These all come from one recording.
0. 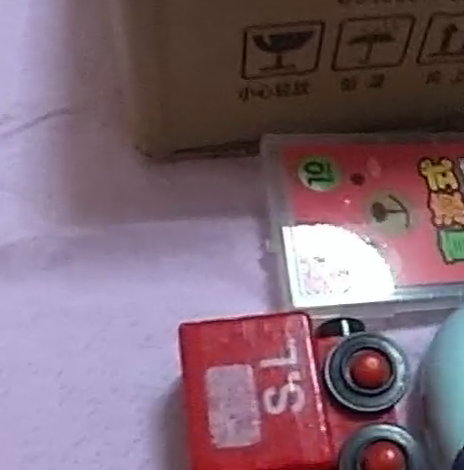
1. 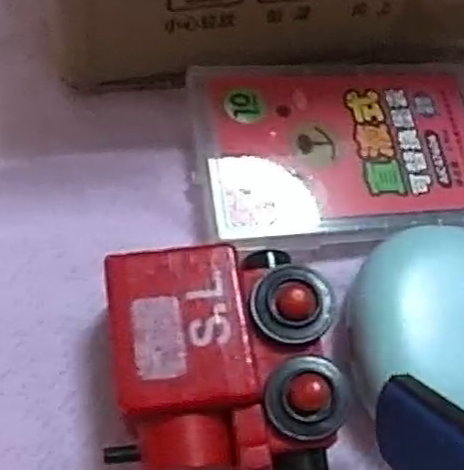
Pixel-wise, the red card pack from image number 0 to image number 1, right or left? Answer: left
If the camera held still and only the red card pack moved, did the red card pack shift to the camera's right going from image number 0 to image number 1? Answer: no
